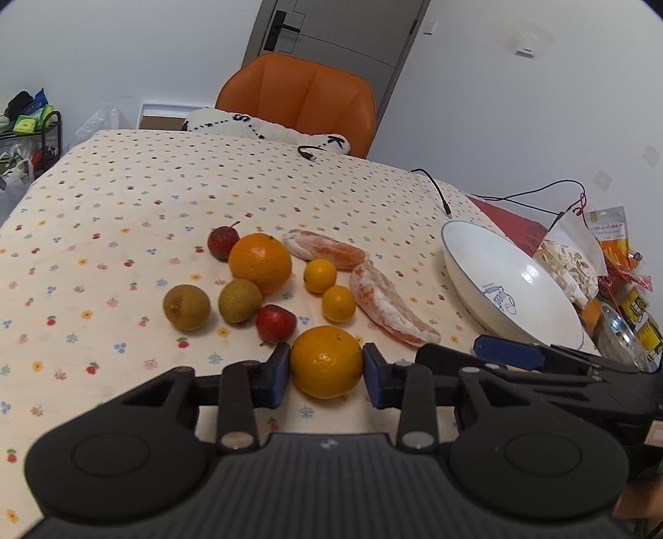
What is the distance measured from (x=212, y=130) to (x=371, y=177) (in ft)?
1.594

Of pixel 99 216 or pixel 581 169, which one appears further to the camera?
pixel 581 169

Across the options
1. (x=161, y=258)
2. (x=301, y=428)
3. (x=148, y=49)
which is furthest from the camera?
(x=148, y=49)

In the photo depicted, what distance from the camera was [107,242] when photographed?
190 millimetres

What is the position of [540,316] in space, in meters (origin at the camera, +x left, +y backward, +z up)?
(-0.255, -0.304, -0.047)

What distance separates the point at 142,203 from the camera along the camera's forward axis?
0.238 m

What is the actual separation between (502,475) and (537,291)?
1.224 ft

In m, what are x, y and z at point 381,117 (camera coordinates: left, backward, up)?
(-0.326, -1.681, 0.966)

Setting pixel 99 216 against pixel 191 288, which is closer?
pixel 191 288

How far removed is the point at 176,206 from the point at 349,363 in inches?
8.49

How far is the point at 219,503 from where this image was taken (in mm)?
40

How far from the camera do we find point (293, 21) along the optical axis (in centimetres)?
115.8

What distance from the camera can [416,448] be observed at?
5.8 cm

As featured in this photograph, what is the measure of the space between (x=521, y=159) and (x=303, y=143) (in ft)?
2.576

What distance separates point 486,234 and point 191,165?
1.244 feet

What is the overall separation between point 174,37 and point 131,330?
162.2 cm

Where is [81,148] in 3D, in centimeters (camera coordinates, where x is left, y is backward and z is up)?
(32.7, -28.2, 17.0)

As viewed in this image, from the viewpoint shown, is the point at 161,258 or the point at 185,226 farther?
the point at 185,226

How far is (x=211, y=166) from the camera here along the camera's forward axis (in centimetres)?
33.8

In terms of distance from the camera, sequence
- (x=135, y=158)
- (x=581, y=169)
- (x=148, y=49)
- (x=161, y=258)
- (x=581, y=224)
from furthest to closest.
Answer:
1. (x=148, y=49)
2. (x=581, y=169)
3. (x=581, y=224)
4. (x=135, y=158)
5. (x=161, y=258)

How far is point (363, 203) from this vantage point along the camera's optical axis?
0.382 meters

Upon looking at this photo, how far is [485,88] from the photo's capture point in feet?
3.284

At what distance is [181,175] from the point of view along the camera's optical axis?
0.299 metres
